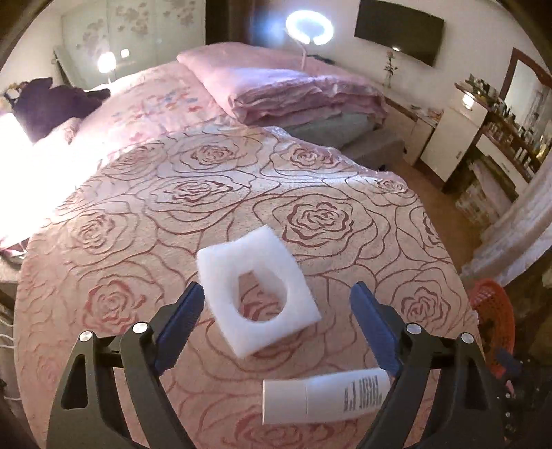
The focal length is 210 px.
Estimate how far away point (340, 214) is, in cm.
23.5
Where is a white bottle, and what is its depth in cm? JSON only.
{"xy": [340, 396], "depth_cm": 11.1}
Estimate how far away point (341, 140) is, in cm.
86.6
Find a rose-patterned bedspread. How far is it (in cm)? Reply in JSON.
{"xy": [114, 255], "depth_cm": 17.4}
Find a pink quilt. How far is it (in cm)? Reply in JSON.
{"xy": [259, 86], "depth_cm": 58.3}
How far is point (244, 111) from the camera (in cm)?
59.8
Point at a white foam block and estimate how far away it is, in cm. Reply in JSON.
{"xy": [261, 253], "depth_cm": 14.7}
